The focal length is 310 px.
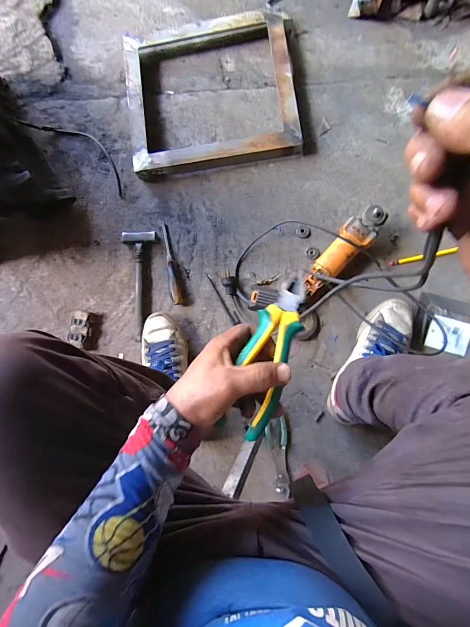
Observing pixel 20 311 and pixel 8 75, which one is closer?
pixel 20 311

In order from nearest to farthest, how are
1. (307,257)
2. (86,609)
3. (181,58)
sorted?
1. (86,609)
2. (307,257)
3. (181,58)

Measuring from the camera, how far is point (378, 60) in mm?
790

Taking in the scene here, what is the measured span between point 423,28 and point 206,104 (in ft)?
1.881

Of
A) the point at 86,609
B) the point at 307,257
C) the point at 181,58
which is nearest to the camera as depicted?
the point at 86,609

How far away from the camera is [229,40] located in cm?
83.2

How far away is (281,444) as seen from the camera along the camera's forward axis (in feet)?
2.278

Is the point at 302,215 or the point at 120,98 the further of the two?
the point at 120,98

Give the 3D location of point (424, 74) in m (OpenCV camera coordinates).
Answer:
(0.471, -0.594, 0.785)

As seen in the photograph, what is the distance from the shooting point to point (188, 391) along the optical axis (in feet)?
0.929

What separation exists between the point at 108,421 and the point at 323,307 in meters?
0.524

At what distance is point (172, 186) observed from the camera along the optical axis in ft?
2.560

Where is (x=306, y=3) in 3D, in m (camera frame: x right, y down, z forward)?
(0.185, -0.799, 0.816)

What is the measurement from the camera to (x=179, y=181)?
0.780m

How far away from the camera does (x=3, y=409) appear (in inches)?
10.62

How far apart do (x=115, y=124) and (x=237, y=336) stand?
771 millimetres

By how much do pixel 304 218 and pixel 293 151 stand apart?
15.9 cm

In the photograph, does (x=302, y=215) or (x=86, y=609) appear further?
(x=302, y=215)

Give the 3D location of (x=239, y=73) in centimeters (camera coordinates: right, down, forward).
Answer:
(1.2, -61.6, 81.3)

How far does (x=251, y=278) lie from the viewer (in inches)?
29.17

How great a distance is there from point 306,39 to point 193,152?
16.85 inches

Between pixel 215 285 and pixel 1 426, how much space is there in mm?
529

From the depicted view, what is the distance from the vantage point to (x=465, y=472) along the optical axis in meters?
0.251
